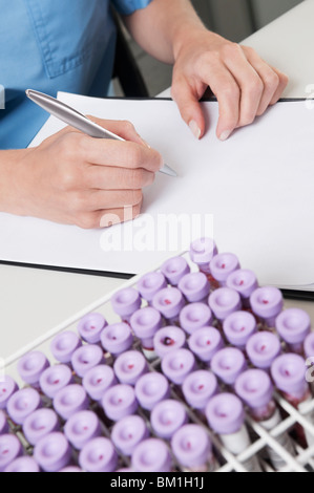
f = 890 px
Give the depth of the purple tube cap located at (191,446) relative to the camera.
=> 45.2 centimeters
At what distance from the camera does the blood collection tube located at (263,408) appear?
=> 46.3 centimeters
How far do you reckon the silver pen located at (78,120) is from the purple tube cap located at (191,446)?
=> 28.5 centimeters
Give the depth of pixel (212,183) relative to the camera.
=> 67.7 centimeters
